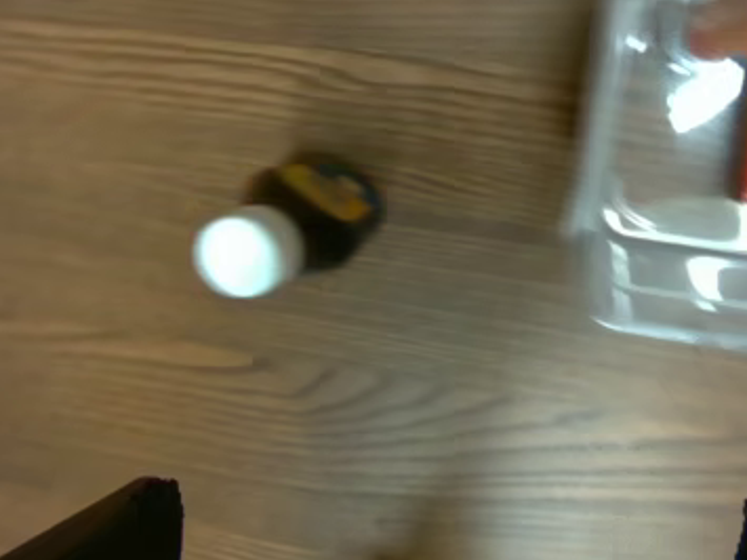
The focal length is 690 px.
how much do we shift the wrist sideways to center the fingers on the container located at [710, 272]
Give it in cm.
right 12.0
how much do we shift the wrist sideways to center the fingers on the bottle located at [308, 220]
Give it in cm.
left 5.6
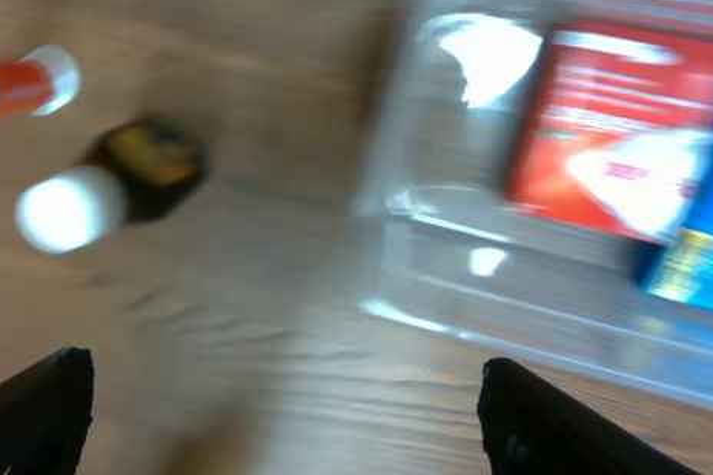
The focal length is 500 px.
how much do we shift the wrist sideways to center the fingers on the container located at [500, 277]
Give it in cm.
right 12.2
how much do we shift the wrist sideways to center the fingers on the bottle located at [140, 172]
Give it in cm.
left 6.6
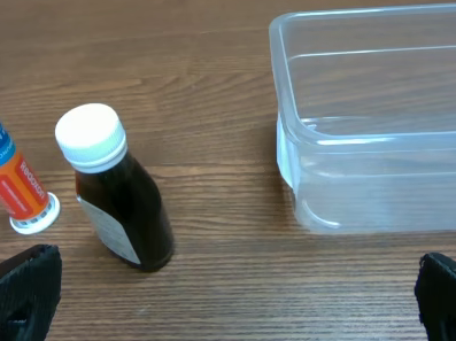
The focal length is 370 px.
how much do we shift the wrist sideways to center the fingers on the bottle located at [117, 192]
Give it in cm.
left 6.0
how much do we shift the wrist sideways to center the fingers on the container located at [441, 95]
Give it in cm.
right 17.6
